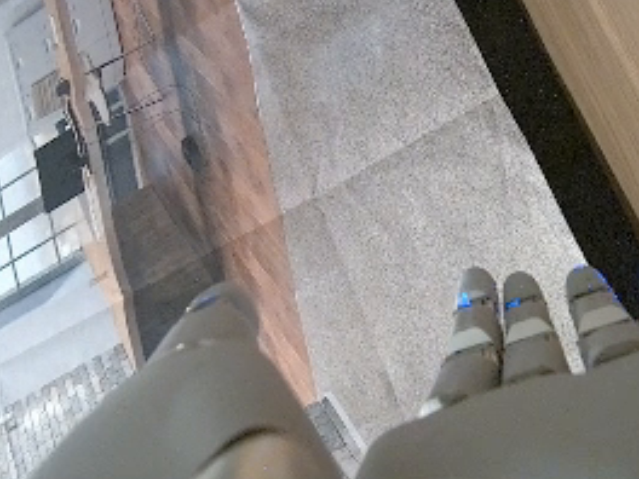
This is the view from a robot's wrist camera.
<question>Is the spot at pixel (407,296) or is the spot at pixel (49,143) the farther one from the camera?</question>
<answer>The spot at pixel (49,143).</answer>
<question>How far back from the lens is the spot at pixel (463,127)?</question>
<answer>488 mm.</answer>
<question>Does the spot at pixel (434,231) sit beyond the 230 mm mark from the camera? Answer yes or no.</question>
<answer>Yes.</answer>
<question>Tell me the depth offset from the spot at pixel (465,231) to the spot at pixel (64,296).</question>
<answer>151 mm.</answer>
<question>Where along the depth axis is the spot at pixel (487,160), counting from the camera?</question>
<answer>475 mm.</answer>
